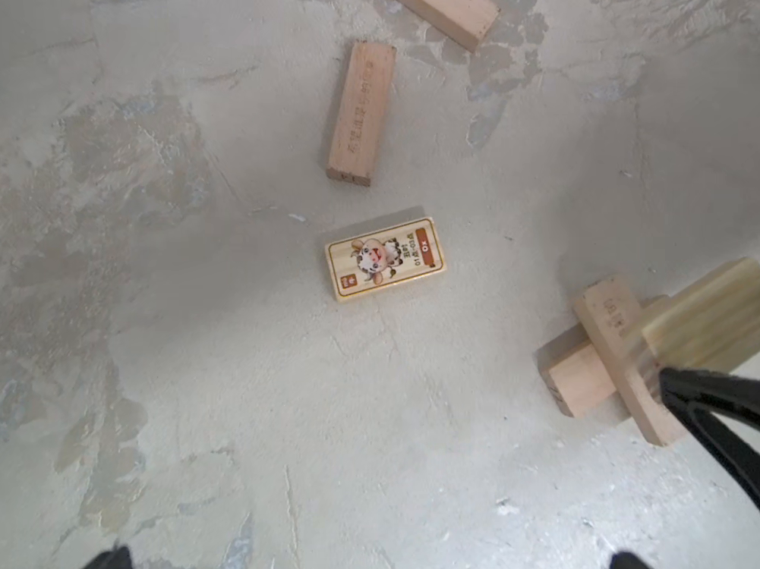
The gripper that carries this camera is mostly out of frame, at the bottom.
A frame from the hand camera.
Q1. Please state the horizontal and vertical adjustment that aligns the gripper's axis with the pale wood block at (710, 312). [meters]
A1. Move 0.131 meters to the right and 0.022 meters down.

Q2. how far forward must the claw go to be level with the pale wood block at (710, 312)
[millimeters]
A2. About 97 millimeters.

